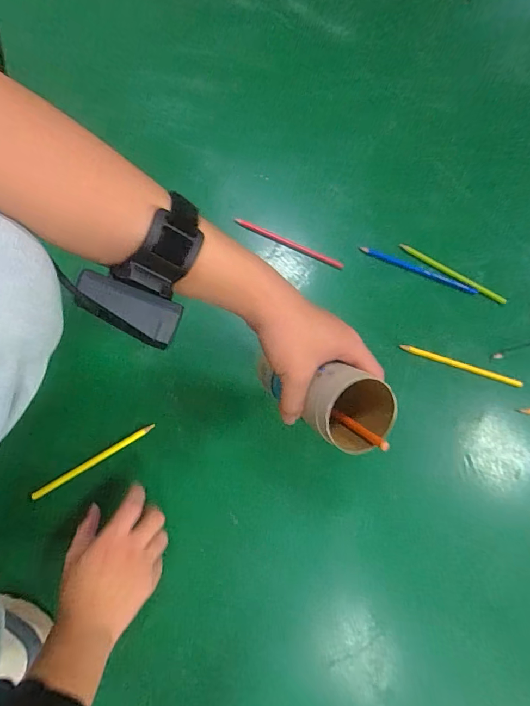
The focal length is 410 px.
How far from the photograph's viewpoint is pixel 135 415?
54.1 cm

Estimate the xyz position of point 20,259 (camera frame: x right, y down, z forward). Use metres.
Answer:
(-0.137, -0.053, 0.230)

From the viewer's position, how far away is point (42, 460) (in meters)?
0.51

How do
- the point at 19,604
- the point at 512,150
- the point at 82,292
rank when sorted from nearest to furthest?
the point at 82,292 → the point at 19,604 → the point at 512,150

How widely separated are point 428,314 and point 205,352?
1.005ft

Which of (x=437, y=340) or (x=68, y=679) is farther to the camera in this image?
(x=437, y=340)

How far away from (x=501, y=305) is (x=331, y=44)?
0.45m

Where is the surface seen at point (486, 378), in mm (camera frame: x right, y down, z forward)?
(295, 34, 546)

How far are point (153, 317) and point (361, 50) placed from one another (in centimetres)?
54.9

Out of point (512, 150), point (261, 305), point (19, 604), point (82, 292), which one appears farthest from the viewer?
point (512, 150)

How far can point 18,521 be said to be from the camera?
1.628 feet

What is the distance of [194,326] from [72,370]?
6.54 inches

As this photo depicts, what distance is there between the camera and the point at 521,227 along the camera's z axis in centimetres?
57.3

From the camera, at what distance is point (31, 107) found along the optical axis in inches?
8.83

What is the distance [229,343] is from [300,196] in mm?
244

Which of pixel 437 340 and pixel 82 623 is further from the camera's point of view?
pixel 437 340

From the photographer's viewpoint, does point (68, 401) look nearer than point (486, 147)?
Yes

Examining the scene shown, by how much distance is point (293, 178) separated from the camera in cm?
60.6

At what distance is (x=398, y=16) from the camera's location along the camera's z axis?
0.54 metres

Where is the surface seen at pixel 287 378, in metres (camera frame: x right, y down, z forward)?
(0.018, 0.020, 0.332)

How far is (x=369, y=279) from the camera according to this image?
0.57 m

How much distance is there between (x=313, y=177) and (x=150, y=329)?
43.2cm

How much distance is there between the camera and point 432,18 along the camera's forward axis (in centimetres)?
53.2
